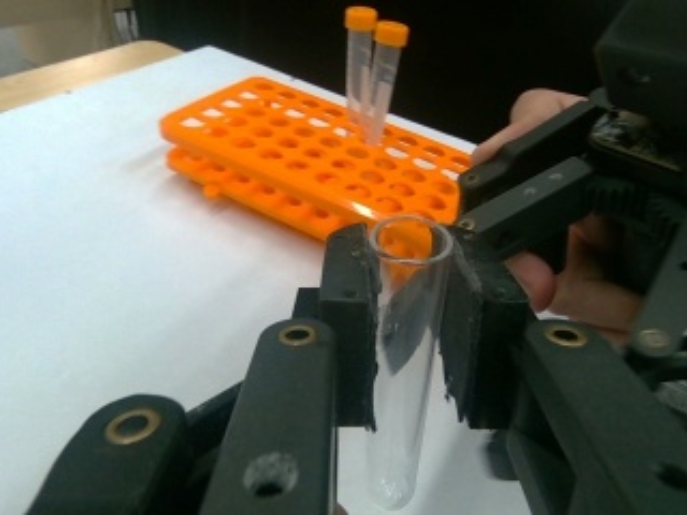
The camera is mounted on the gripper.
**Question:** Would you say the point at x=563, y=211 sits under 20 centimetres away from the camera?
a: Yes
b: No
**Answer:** a

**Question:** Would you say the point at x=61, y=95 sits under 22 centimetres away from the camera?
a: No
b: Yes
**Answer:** a

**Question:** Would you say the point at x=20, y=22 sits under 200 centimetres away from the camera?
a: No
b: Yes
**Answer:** b

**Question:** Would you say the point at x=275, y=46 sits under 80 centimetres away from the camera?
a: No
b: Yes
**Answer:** a

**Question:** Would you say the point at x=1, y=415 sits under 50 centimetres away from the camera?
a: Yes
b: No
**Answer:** a

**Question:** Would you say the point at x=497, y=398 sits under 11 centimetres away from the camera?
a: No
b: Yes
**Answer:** b

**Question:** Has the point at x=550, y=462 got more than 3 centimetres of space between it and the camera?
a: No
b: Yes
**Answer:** b

